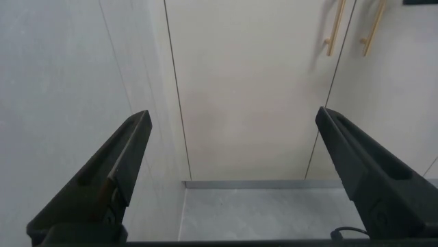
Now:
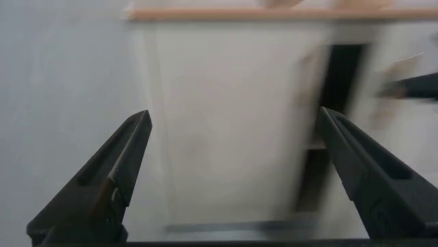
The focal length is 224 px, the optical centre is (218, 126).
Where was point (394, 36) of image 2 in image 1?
out of view
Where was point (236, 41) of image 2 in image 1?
out of view
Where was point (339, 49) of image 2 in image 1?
out of view
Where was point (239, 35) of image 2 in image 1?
out of view
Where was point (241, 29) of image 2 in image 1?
out of view
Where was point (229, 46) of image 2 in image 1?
out of view
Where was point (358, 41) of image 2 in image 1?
out of view
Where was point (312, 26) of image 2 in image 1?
out of view
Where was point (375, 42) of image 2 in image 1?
out of view
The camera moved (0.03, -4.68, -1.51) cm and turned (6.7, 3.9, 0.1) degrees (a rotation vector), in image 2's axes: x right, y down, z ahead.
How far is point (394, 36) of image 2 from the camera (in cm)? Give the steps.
Same point in image 1: out of view, so can't triangulate
Depth ≈ 59.5 cm
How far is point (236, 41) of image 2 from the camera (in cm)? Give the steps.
Same point in image 1: out of view, so can't triangulate
Depth ≈ 59.1 cm
